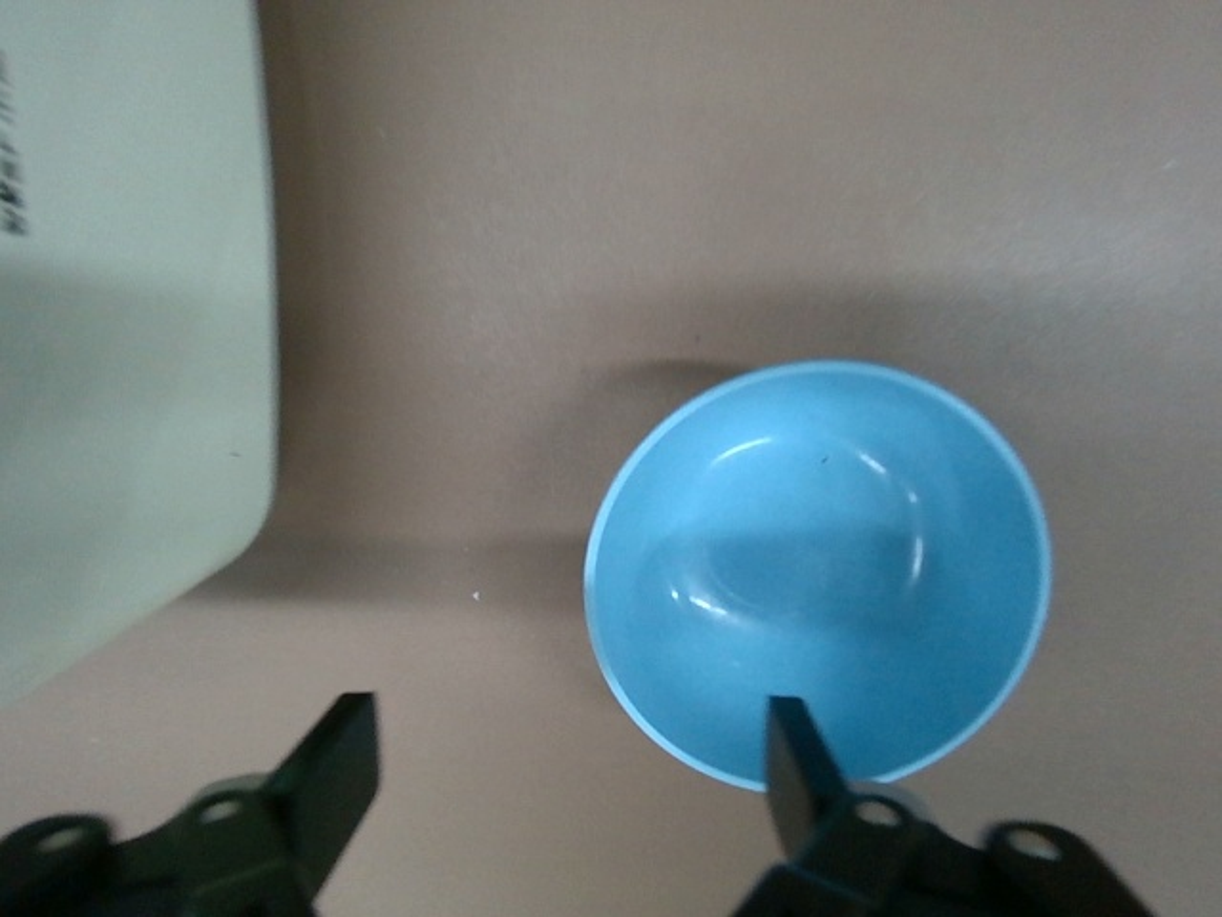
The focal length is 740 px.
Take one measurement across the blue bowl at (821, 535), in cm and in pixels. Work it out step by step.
True size ≈ 13.7 cm
Opposite edges: (584, 587), (1049, 559)
Size in the image = √((1049 − 584)² + (587 − 559)²) = 466 px
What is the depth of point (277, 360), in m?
0.257
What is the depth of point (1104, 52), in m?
0.232
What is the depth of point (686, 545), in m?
0.255
